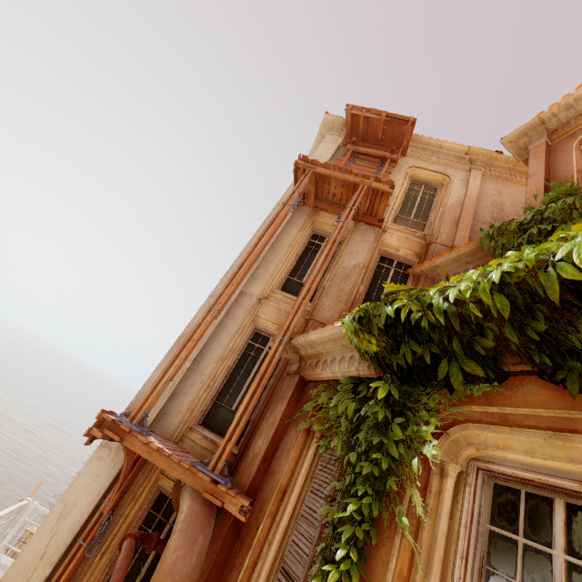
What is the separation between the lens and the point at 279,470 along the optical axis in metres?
4.40

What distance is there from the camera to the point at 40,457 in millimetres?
49031

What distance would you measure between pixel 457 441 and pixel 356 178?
6.83 m

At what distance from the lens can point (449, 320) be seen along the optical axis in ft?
8.36

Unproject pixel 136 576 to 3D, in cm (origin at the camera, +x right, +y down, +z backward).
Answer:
(-274, 508, -517)

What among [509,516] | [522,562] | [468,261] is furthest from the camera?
[468,261]

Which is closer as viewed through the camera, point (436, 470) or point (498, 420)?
point (498, 420)

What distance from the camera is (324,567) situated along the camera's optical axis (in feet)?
8.00

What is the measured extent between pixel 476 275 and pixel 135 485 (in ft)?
21.8

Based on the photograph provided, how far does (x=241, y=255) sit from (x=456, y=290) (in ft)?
21.7

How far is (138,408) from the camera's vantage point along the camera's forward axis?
15.8 ft

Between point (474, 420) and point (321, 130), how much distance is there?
12.3 metres

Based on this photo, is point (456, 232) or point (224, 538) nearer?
point (224, 538)

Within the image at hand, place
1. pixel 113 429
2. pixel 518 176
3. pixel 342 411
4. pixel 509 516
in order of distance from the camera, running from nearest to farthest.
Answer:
pixel 509 516 → pixel 342 411 → pixel 113 429 → pixel 518 176

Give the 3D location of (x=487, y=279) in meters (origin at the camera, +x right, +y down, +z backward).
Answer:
(1.52, -0.09, -2.24)

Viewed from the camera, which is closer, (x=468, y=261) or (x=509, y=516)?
(x=509, y=516)

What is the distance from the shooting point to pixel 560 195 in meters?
5.59

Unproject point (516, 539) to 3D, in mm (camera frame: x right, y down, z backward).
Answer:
(1644, 1810, -2117)

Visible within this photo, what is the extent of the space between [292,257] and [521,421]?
7.05m

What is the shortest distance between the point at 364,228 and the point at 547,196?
169 inches

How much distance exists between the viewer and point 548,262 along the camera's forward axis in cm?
191

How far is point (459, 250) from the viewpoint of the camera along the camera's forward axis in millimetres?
7000

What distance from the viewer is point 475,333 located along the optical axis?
97.0 inches
